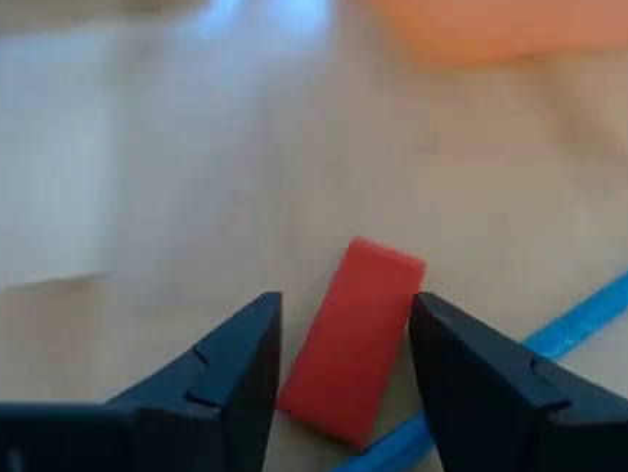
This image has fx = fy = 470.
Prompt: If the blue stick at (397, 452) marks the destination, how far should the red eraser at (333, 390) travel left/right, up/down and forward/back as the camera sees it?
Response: 12 millimeters to the right, 11 millimeters down, 5 millimeters back

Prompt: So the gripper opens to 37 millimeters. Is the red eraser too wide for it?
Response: No

